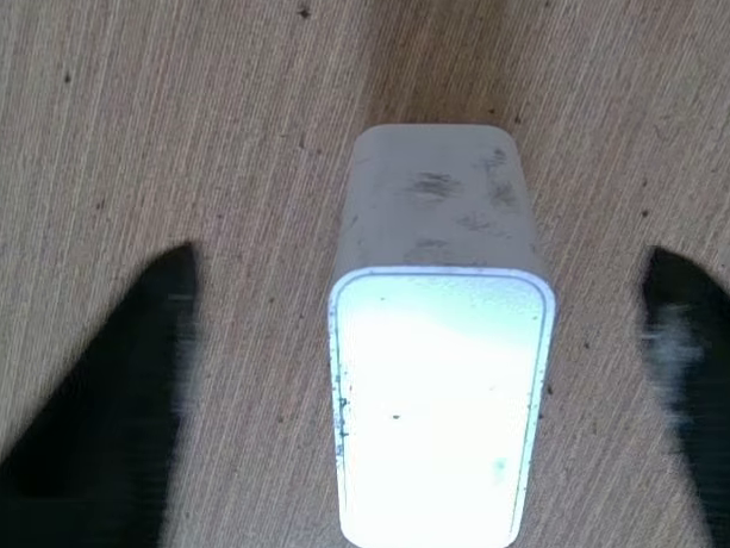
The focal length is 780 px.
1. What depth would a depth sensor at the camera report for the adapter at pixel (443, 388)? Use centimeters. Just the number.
10.4
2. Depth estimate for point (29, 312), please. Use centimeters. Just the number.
15.7
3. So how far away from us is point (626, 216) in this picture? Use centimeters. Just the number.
14.7
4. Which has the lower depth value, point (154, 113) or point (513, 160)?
point (513, 160)
